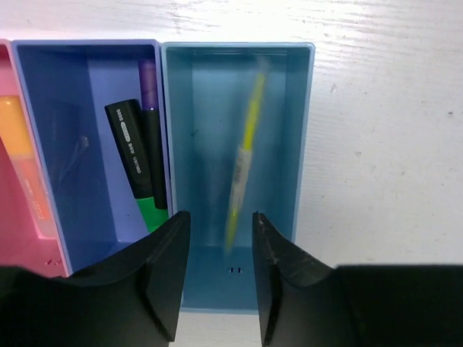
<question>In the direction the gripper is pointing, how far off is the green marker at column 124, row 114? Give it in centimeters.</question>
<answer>Roughly 8.8 centimeters ahead of the tips.</answer>
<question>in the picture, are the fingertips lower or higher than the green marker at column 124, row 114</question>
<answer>In the picture, the fingertips appear lower than the green marker at column 124, row 114.</answer>
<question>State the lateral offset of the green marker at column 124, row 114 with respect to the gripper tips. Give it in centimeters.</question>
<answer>7.0 centimeters to the left, roughly.</answer>
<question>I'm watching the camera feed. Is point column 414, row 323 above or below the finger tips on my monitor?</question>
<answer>Point column 414, row 323 appears below the finger tips in the image.</answer>
